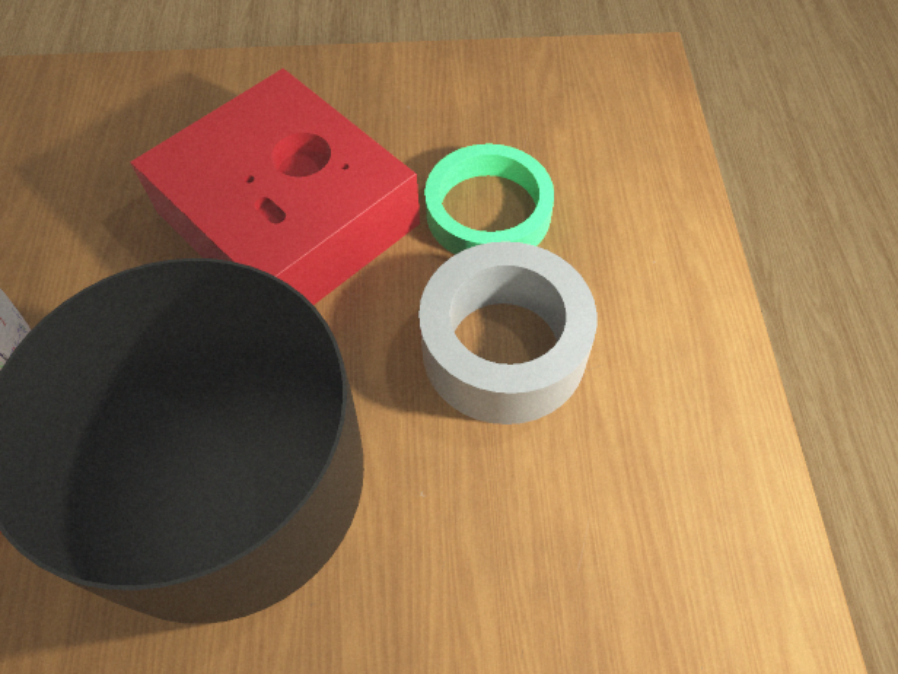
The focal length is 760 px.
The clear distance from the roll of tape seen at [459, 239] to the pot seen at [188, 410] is 14 cm.
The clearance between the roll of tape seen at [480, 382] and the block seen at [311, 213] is 7 cm.
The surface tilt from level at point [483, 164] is 90 degrees.
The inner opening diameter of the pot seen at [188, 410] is 18 cm.
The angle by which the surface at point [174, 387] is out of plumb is 90 degrees.
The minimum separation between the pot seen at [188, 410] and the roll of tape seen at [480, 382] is 6 cm.
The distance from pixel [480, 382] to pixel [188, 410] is 20 cm.
